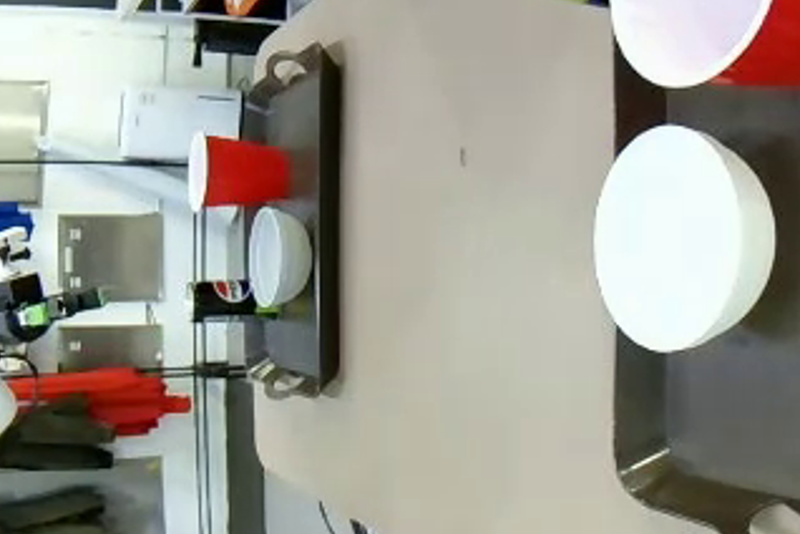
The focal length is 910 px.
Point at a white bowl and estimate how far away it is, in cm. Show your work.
Position in the image: (685, 230)
Edges: (684, 127), (684, 348)
Span in pixels = 348 - 127 = 221 px
Physical span ~ 10.8 cm
Depth = focal length * physical span / span in pixels = 910 * 10.8 / 221 = 44.5 cm
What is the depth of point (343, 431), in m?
0.975
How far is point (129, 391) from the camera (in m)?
4.130
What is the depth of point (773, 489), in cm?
46.0
